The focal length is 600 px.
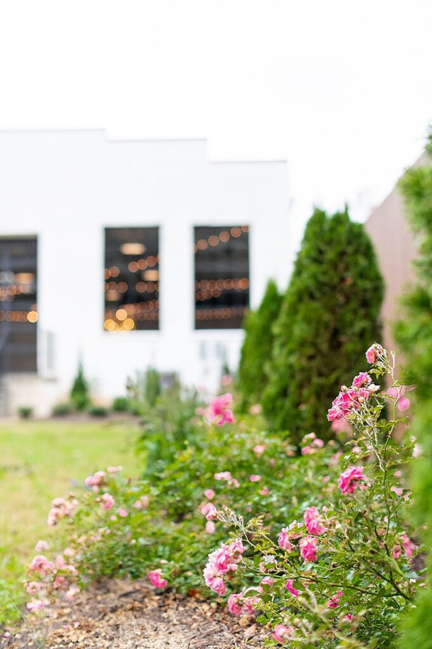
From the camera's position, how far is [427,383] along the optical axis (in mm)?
1623

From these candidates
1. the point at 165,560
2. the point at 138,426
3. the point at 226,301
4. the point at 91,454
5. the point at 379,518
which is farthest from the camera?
the point at 226,301

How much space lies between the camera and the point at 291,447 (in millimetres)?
3533

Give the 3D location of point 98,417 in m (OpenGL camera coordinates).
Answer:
(-2.89, -2.29, -14.67)

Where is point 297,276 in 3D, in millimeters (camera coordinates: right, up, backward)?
(655, 383, -4801)

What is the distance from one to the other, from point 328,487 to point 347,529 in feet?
3.64

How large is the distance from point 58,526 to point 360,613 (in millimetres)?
3170

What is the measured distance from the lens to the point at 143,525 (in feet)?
9.75

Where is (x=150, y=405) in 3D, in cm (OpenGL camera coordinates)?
(-54, -67, -496)

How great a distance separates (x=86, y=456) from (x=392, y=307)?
444 cm

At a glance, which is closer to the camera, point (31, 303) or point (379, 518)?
point (379, 518)

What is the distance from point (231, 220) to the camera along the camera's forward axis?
17.2 metres

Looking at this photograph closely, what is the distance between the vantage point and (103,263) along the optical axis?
17219 millimetres

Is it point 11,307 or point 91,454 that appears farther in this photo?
point 11,307

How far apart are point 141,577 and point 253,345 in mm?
5444

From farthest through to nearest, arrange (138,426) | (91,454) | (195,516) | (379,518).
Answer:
(138,426) > (91,454) > (195,516) > (379,518)

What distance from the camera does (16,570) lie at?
10.8ft

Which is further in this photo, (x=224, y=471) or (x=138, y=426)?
(x=138, y=426)

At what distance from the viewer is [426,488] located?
935 mm

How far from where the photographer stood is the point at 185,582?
102 inches

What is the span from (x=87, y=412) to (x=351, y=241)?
11509mm

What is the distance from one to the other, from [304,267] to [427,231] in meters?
2.85

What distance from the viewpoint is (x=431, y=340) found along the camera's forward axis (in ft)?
5.92
